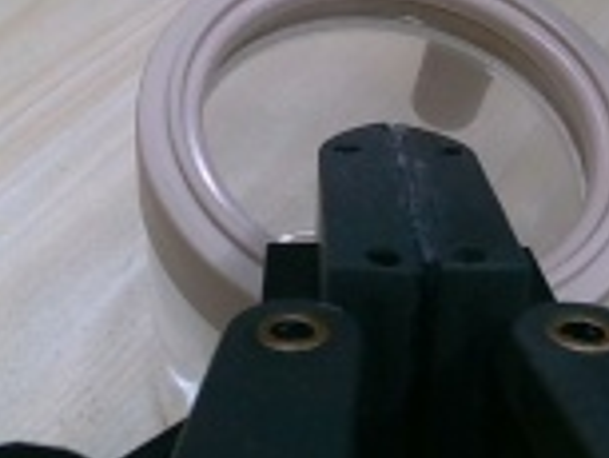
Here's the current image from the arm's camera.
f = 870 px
Say which is nearer to the lens: pixel 85,21 or pixel 451,304. pixel 451,304
Along the viewing direction, how far away is pixel 591,236? Roughly is fine. Don't use digits. eleven centimetres
Please report the distance between the lens and pixel 89,352. Roughly is fine. Don't use digits. twenty-one centimetres
